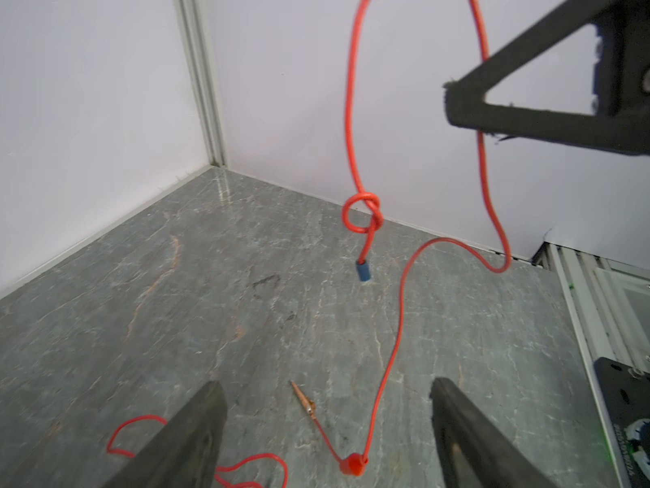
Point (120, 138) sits 476 mm from the camera.
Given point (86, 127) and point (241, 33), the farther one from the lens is point (241, 33).
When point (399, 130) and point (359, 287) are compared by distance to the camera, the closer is point (359, 287).
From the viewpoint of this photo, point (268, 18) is 473 mm away.
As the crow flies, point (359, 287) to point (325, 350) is 107 mm.
